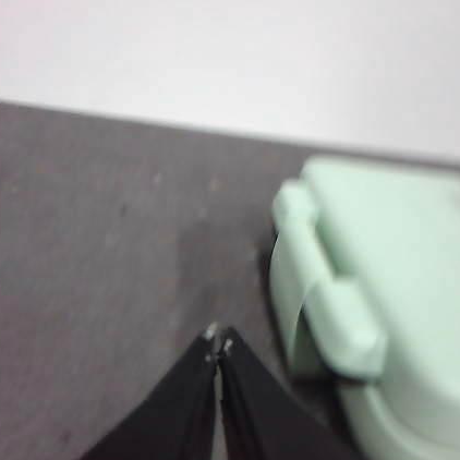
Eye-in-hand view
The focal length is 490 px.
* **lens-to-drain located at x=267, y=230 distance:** not visible
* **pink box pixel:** can't see any pink box
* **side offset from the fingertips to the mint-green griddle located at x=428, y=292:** 0.106 metres right
